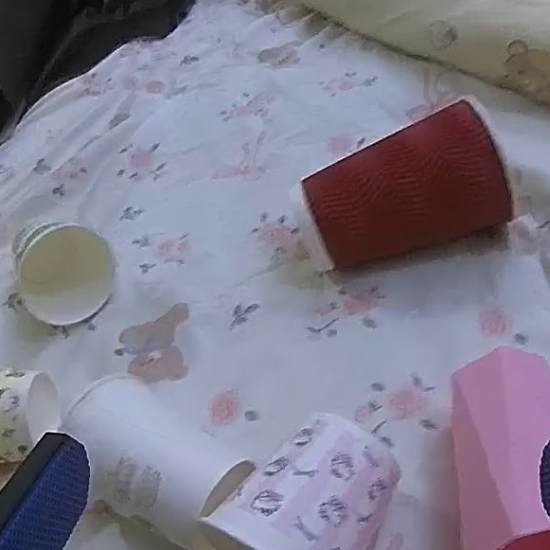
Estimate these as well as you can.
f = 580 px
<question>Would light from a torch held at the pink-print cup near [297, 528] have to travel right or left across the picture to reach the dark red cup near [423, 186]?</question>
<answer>right</answer>
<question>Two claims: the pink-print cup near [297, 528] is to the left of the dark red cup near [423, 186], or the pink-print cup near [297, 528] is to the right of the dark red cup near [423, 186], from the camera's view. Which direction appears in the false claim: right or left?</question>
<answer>right</answer>
